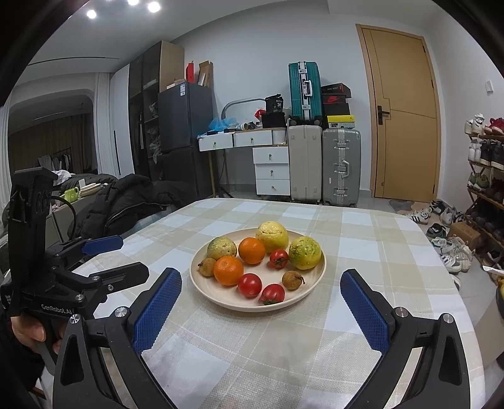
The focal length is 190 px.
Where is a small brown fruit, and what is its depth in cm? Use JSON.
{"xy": [293, 278], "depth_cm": 22.9}
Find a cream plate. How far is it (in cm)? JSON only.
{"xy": [228, 297], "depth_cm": 23.1}
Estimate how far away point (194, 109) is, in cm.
184.2
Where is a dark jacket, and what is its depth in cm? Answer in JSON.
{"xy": [130, 199], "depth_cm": 68.1}
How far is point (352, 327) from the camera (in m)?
0.171
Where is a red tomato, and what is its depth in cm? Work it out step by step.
Location: (249, 284)
Edges: (244, 296), (255, 274)
Size in pixels = √((255 - 244)² + (296 - 274)²) = 25 px
Actual size ≈ 3.0 cm
Distance = focal length × actual size / size in pixels = 190 × 3.0 / 25 = 22.8 cm
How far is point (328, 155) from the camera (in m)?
1.536
